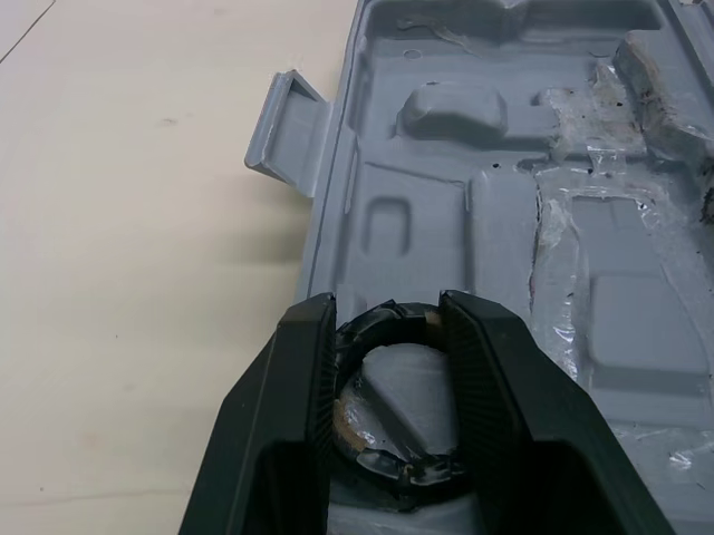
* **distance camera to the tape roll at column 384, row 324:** 101mm.
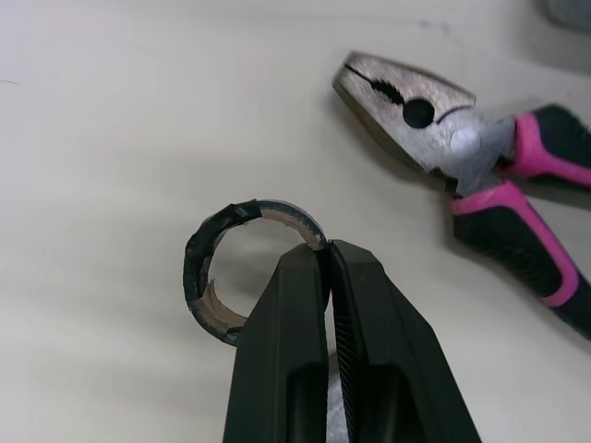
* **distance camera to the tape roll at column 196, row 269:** 92mm.
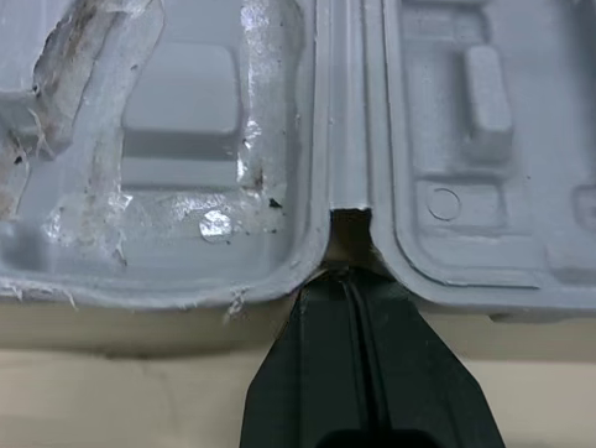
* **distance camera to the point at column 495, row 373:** 99mm.
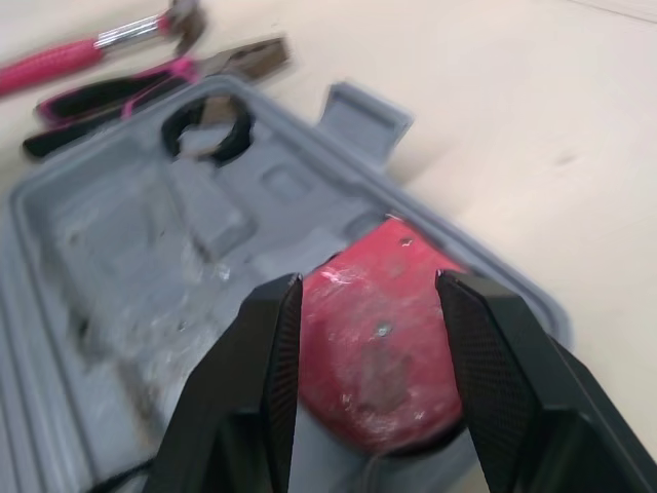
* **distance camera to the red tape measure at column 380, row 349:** 109mm.
